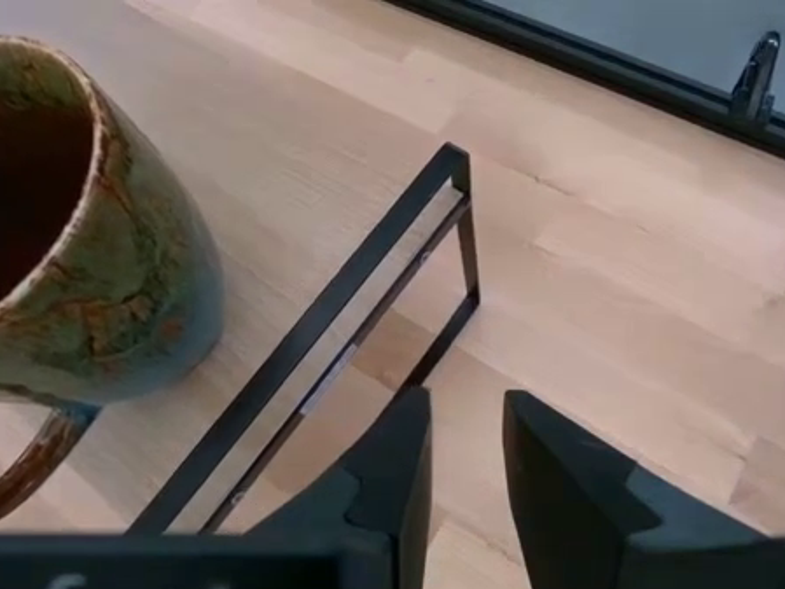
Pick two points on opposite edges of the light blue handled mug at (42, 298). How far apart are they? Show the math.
True span ~ 14.3 cm
Endpoints: (42, 46), (42, 481)
Span in pixels = 481 - 46 = 435 px
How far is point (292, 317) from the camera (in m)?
0.248
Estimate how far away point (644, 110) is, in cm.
43.5
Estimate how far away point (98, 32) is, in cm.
32.4
